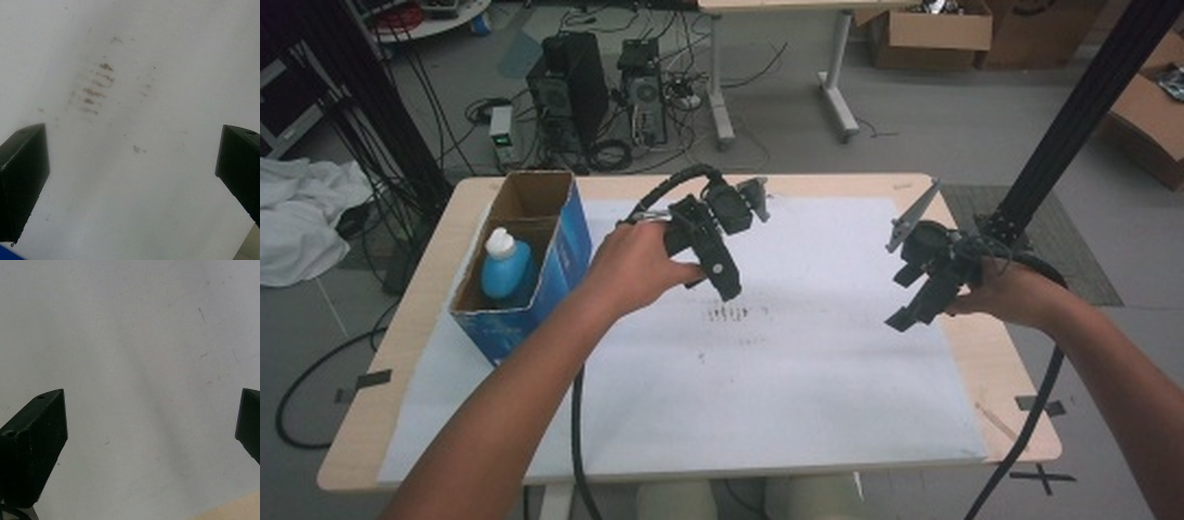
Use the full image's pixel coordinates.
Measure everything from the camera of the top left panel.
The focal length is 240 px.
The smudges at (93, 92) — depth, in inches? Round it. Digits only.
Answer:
11
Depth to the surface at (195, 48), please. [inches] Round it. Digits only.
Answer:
11
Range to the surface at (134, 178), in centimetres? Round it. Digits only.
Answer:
28
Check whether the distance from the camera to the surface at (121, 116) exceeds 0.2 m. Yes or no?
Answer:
Yes
